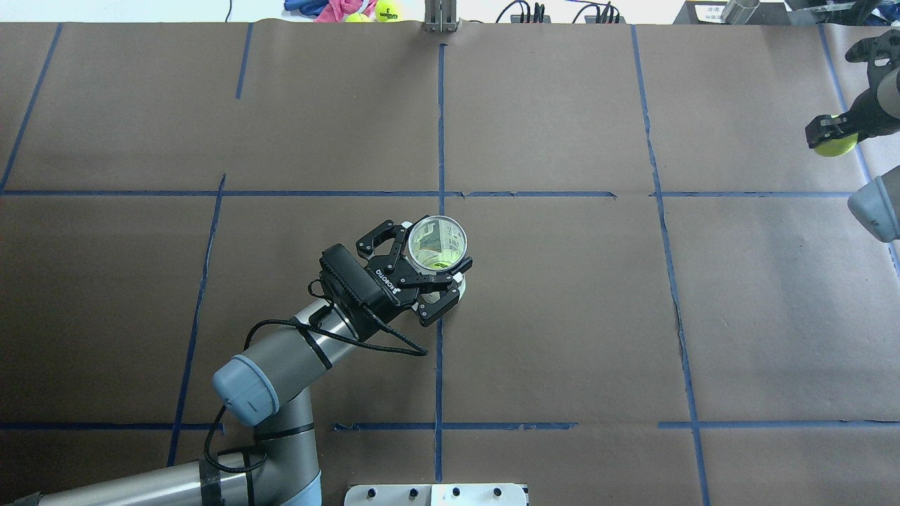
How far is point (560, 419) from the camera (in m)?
0.761
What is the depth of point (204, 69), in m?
0.988
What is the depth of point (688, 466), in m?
0.738
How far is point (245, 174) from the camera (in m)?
0.905
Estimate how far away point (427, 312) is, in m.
0.598
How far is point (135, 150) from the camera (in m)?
0.930
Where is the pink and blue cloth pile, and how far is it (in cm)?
(323, 10), 115.9 cm
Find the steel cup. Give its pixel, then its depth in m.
(735, 12), 1.078 m
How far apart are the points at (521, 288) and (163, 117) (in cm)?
75.6
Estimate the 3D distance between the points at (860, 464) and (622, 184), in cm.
56.4
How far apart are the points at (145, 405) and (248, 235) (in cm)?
30.9
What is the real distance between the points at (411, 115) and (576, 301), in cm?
47.3
